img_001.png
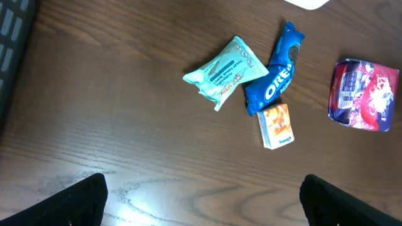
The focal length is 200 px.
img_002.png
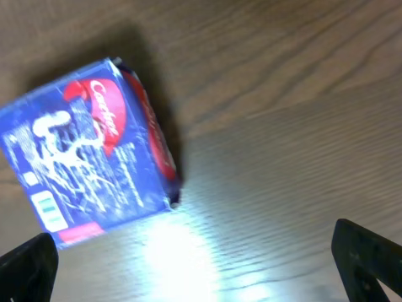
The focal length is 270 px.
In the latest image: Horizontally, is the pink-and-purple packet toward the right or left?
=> left
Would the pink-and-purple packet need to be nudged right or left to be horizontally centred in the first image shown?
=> left
